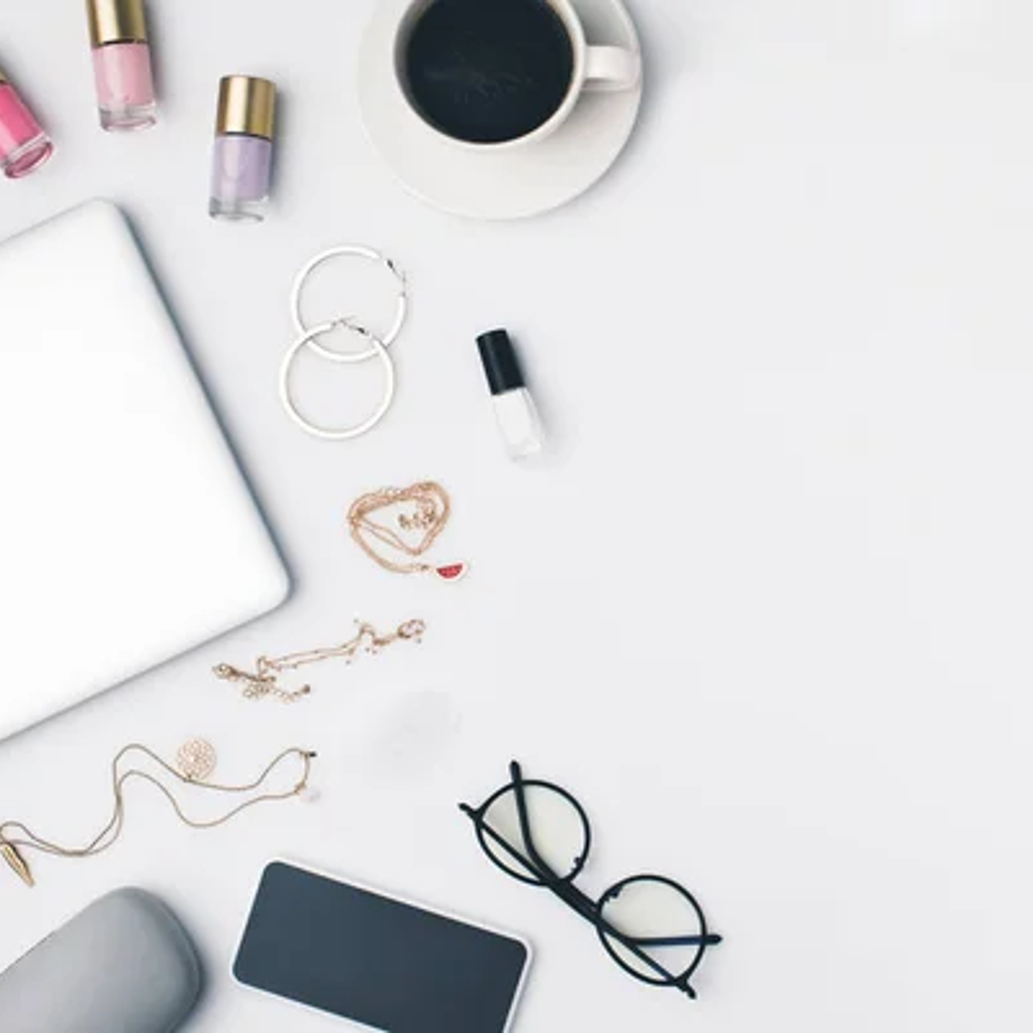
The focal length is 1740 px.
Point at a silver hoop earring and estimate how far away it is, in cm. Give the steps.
Position in the image: (290, 396)
Opposite edges: (313, 435), (360, 326)
Size in the image = √((360 − 313)² + (435 − 326)²) = 119 px
Physical size ≈ 5.8 cm
Depth = focal length × physical size / size in the image = 1740 × 5.8 / 119 = 84.8 cm
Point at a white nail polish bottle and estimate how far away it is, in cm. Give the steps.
Position in the image: (510, 396)
Opposite edges: (489, 331), (530, 455)
Size in the image = √((530 − 489)² + (455 − 331)²) = 131 px
Physical size ≈ 6.3 cm
Depth = focal length × physical size / size in the image = 1740 × 6.3 / 131 = 83.7 cm
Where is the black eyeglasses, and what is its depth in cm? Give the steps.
Position in the image: (621, 907)
Opposite edges: (489, 796), (695, 967)
Size in the image = √((695 − 489)² + (967 − 796)²) = 268 px
Physical size ≈ 13.2 cm
Depth = focal length × physical size / size in the image = 1740 × 13.2 / 268 = 85.7 cm
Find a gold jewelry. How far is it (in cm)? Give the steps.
Position in the image: (290, 662)
Opposite edges: (218, 677), (424, 626)
Size in the image = √((424 − 218)² + (677 − 626)²) = 212 px
Physical size ≈ 10.6 cm
Depth = focal length × physical size / size in the image = 1740 × 10.6 / 212 = 87.0 cm
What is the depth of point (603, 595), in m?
0.859
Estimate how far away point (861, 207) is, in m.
0.852
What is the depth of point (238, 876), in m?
0.865
